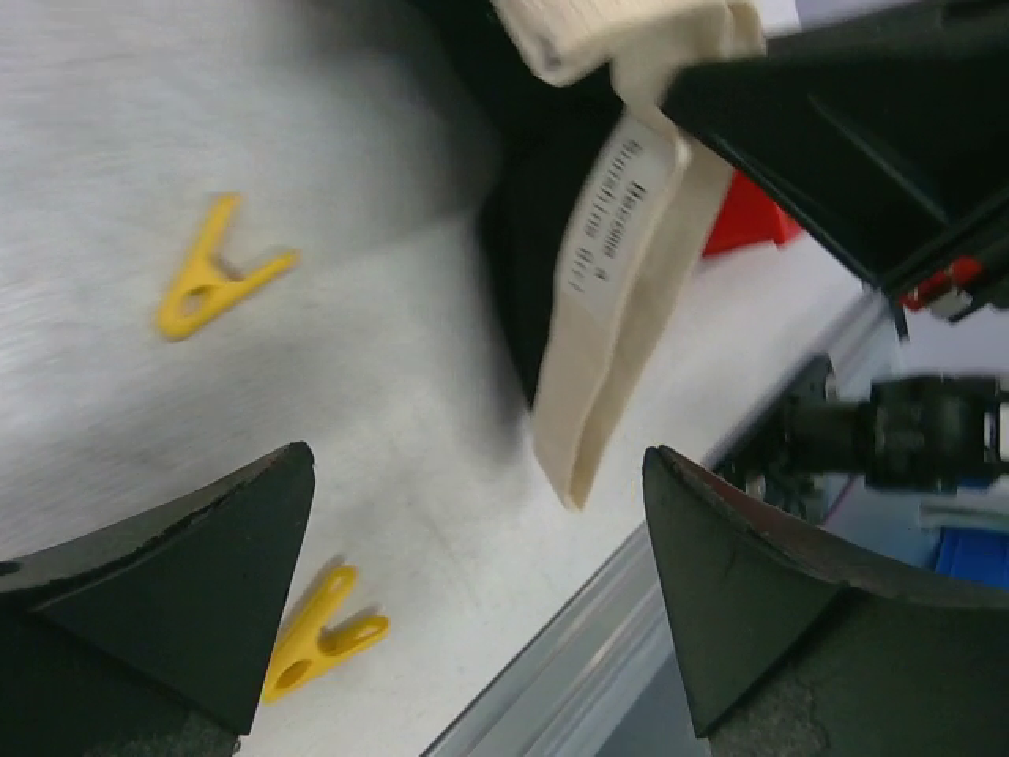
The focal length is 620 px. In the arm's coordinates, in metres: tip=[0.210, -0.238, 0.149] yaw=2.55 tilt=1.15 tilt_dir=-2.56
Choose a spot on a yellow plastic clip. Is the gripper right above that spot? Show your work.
Yellow plastic clip: at (213, 276)
Going straight down, the gripper lands at: (280, 455)
Gap right in the image ≈ -0.032 m
Gap up in the image ≈ 0.066 m
Image right, in the arm's axes = (cos(yaw), sin(yaw)) = (cos(2.55), sin(2.55)) = (-0.830, 0.558)
Image up, in the arm's axes = (-sin(yaw), cos(yaw)) = (-0.558, -0.830)
Move = gap right · image right + gap up · image up = -0.032 · (-0.830, 0.558) + 0.066 · (-0.558, -0.830) = (-0.010, -0.073) m
Goal = tip + move = (0.210, -0.238) + (-0.010, -0.073) = (0.200, -0.311) m
Length of the move = √((-0.010)² + (-0.073)²) = 0.074 m
Lined up (within 0.02 m)? 0.074 ≥ 0.02, so no
